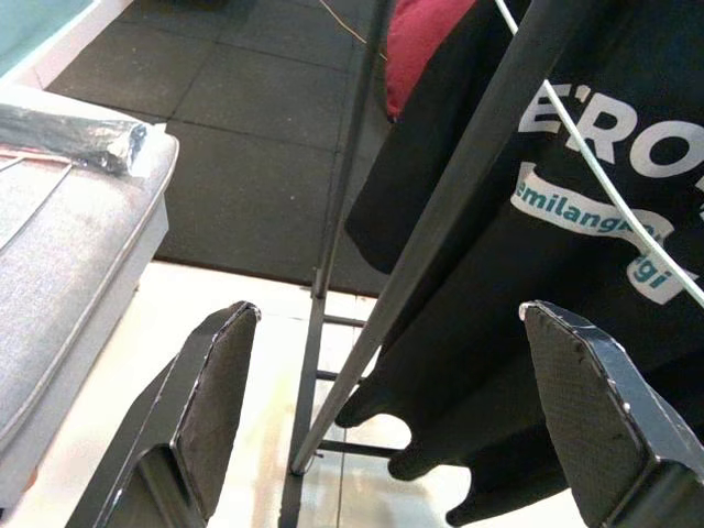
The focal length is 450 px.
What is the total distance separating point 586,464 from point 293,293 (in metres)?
0.894

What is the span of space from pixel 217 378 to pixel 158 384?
0.43 inches

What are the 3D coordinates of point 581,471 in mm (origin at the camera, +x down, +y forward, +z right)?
(38, 81, 42)

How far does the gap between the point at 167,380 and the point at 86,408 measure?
790mm

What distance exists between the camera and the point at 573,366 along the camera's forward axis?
87 millimetres

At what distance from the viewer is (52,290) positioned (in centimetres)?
46.5

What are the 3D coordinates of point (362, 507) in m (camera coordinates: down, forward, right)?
(0.406, 0.741, 0.014)

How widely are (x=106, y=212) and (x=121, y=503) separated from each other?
560 millimetres

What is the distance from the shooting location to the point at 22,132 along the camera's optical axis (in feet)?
1.875

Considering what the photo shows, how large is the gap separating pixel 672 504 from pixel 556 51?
163 mm

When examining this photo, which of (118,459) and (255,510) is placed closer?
(118,459)

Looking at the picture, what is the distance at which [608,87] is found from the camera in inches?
10.55

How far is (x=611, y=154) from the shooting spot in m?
0.280

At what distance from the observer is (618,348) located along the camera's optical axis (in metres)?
0.085

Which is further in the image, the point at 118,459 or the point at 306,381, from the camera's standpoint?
the point at 306,381

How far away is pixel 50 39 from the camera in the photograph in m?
1.202

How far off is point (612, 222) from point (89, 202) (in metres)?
0.552

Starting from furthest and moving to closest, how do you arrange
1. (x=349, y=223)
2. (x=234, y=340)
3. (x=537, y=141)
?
1. (x=349, y=223)
2. (x=537, y=141)
3. (x=234, y=340)

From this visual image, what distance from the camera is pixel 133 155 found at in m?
0.595

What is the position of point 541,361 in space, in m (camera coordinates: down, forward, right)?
(0.022, 0.102, 0.043)

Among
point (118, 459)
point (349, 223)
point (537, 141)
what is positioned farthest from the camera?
point (349, 223)

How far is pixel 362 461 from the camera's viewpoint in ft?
2.586
